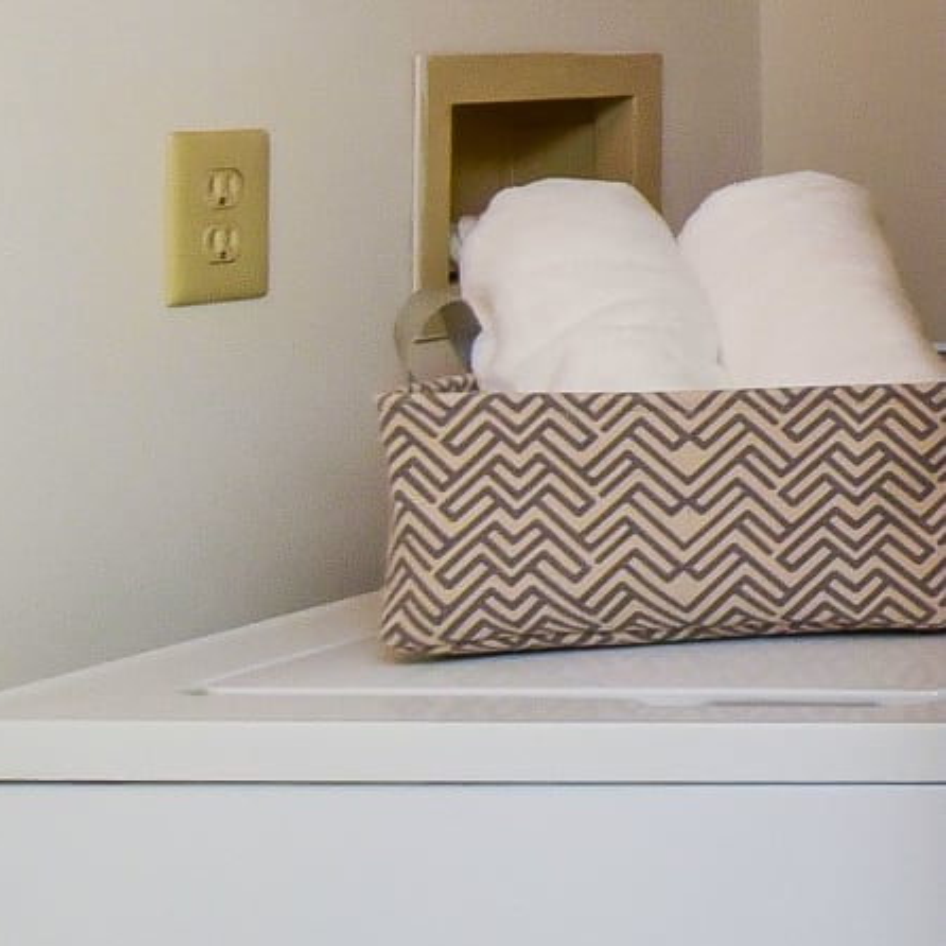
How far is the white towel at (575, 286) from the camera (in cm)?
277.4
